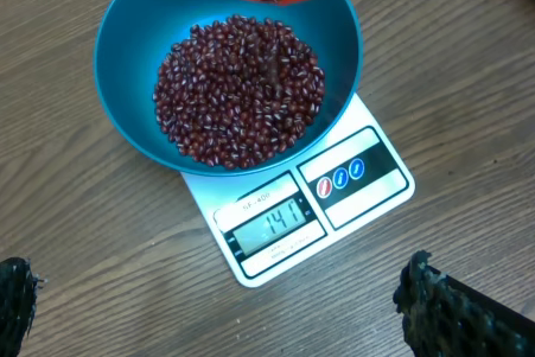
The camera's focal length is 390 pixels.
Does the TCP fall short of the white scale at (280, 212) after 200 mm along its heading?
nope
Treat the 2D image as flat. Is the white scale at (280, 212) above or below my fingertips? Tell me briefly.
The white scale at (280, 212) appears above the fingertips in the 2D image.
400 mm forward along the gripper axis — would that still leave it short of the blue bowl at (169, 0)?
nope
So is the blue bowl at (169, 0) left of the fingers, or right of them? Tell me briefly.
Left, judging by the image.
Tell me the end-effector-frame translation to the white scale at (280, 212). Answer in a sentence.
Move 44 mm to the right, 102 mm down and 168 mm forward.
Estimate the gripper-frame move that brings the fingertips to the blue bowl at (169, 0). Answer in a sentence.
In the end effector's frame, the offset from the fingertips to the blue bowl at (169, 0) is 40 mm to the left, 42 mm up and 237 mm forward.
